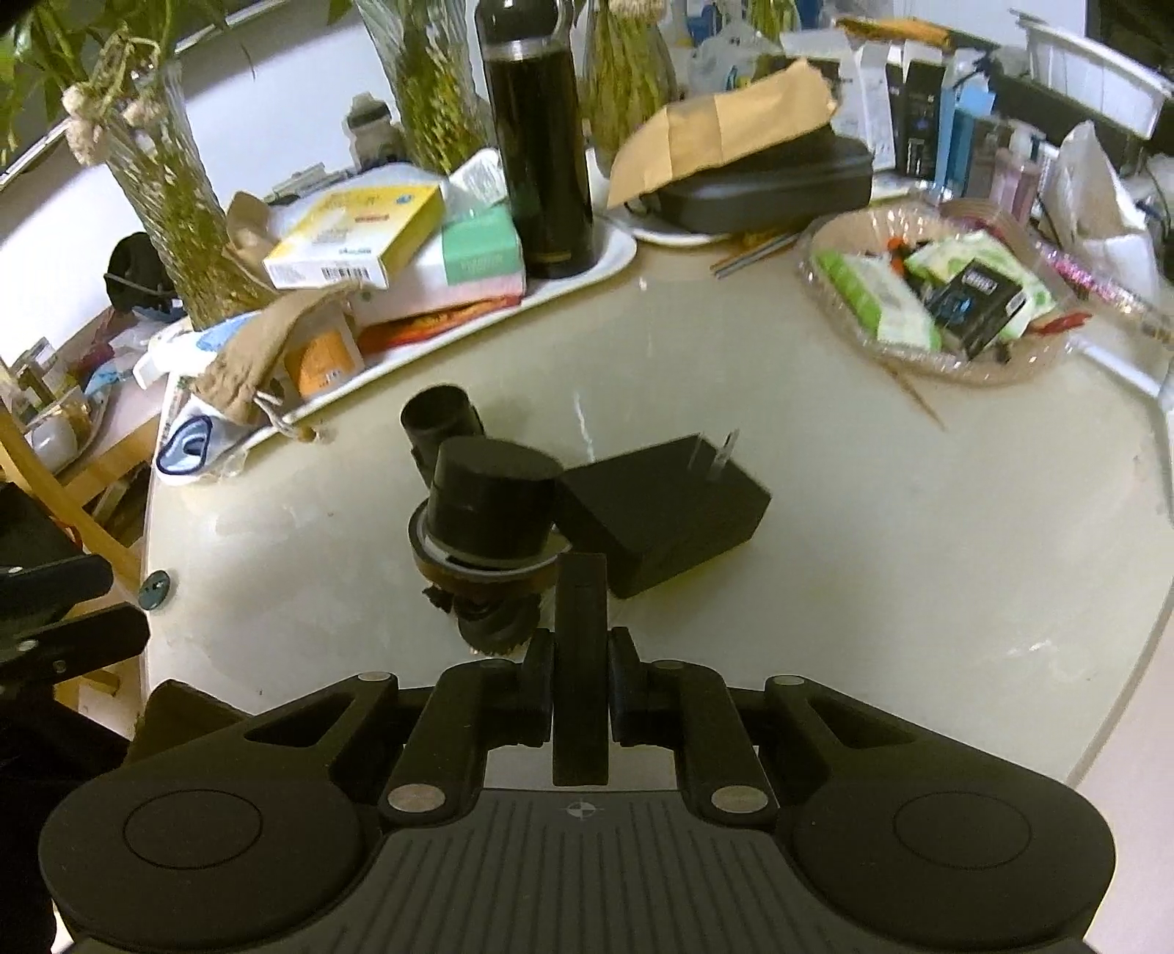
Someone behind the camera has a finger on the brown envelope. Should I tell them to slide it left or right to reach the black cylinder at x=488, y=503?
Left
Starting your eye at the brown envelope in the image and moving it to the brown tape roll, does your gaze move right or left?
Left
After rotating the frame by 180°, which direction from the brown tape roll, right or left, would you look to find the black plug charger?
Left
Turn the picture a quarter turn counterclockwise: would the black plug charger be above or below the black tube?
Above
